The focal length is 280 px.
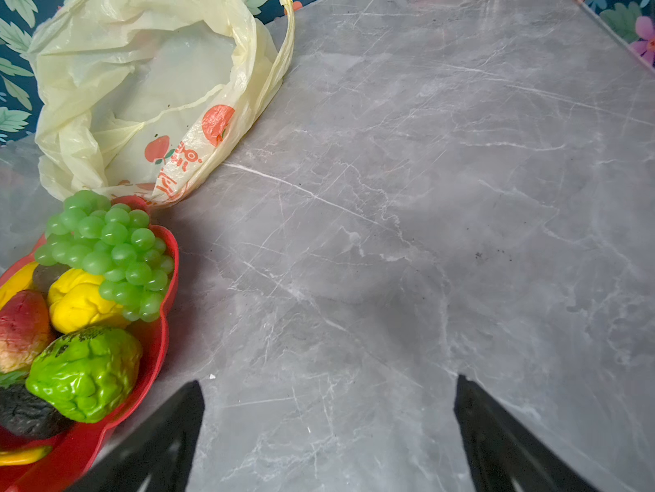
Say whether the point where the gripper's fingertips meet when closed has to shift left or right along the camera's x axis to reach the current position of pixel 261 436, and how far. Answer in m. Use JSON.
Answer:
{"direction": "left", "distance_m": 0.051}

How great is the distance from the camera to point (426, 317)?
0.728 ft

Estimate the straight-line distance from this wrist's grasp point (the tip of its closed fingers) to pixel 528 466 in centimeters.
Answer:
5.7

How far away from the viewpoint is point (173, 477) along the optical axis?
84 mm

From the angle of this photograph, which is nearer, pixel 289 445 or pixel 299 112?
pixel 289 445

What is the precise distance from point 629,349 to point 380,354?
0.16 metres

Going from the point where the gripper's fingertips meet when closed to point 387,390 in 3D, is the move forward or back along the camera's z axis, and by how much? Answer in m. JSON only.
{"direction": "forward", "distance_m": 0.115}

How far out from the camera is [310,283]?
0.838ft

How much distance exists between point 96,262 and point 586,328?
37.6 cm

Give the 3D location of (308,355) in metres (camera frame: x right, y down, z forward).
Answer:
(-0.016, 0.086, 0.233)

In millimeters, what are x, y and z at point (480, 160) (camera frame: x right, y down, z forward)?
(140, -74, 256)

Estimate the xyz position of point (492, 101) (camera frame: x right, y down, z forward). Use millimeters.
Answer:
(163, -133, 275)

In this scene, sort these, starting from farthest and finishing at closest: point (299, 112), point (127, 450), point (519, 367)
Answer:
point (299, 112)
point (519, 367)
point (127, 450)

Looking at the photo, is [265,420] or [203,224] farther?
[203,224]

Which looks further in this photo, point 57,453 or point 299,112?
point 299,112

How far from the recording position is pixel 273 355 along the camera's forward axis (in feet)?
0.79

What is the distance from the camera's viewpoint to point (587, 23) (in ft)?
0.92

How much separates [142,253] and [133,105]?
333 millimetres

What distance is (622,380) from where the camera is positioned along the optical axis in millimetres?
181

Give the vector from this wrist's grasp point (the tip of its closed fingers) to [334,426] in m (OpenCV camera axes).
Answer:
(0.007, 0.078, 0.115)

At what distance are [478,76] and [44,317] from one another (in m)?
0.46

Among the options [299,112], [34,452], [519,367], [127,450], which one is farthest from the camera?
[299,112]

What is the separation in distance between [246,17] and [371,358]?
0.35m

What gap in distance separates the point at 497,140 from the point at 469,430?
0.833 ft

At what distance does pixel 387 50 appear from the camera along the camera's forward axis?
336mm

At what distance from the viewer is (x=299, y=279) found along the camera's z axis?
25.9 centimetres

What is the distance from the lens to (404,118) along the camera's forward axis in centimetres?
29.4
